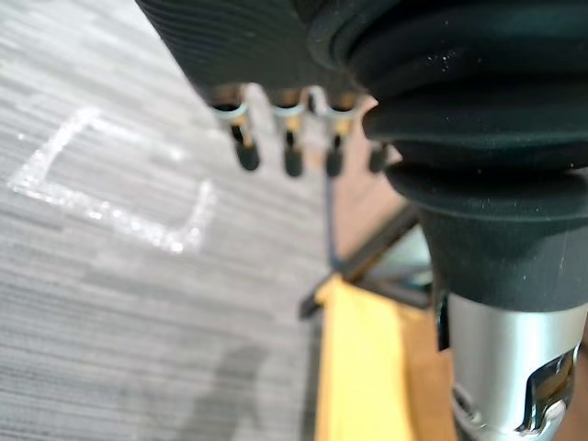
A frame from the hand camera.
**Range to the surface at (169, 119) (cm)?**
approximately 90.1 cm

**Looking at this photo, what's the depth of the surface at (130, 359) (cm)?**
approximately 50.2 cm

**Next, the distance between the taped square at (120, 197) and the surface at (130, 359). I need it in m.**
approximately 0.383 m

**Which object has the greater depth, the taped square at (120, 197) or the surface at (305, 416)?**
the taped square at (120, 197)

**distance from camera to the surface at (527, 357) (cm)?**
approximately 6.8 cm

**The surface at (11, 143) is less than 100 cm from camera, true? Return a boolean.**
true

